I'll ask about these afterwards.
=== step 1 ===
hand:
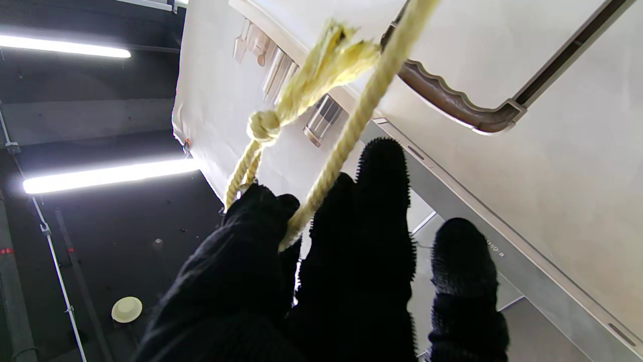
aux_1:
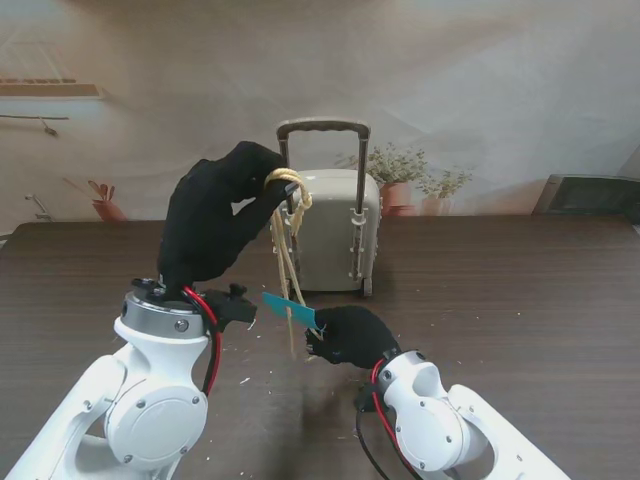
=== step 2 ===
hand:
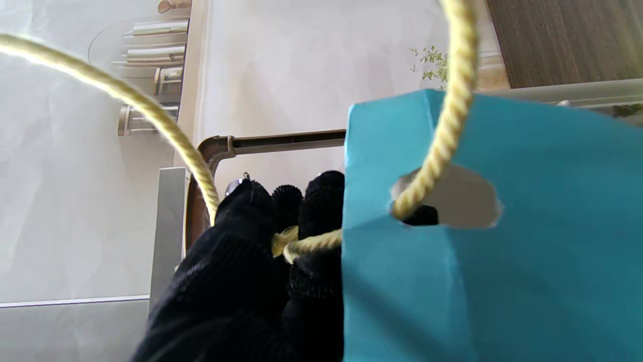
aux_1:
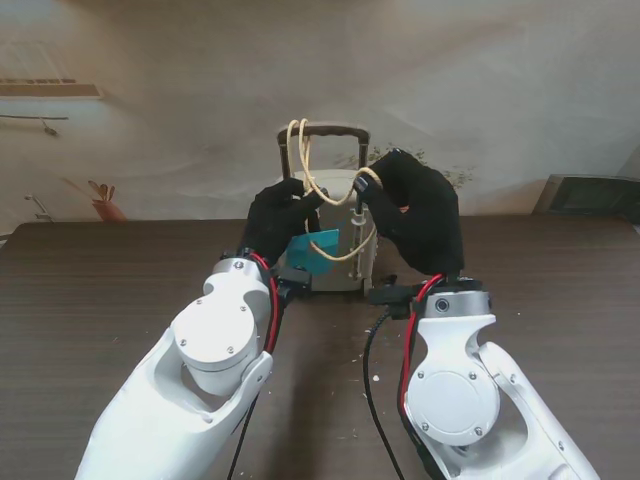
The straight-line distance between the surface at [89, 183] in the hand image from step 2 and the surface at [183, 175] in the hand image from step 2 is 15.2 cm.
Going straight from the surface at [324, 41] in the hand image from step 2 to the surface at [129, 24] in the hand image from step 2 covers 35.4 cm.
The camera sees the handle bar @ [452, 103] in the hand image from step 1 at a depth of 20.2 cm.
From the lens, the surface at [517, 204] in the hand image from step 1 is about 35.5 cm away.
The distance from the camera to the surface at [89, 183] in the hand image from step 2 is 43.9 cm.
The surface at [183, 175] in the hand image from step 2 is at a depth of 44.1 cm.
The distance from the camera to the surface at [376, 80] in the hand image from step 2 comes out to 47.5 cm.
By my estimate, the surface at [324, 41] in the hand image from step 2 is 48.7 cm from the camera.
